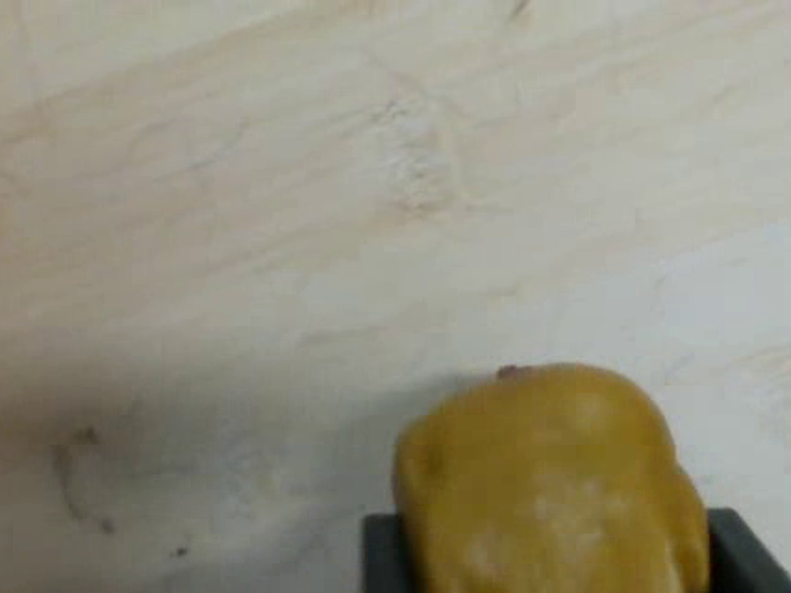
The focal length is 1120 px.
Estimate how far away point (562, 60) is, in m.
0.209
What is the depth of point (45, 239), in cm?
21.3
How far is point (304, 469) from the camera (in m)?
0.207
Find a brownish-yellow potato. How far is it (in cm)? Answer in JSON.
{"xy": [551, 508], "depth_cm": 16.5}
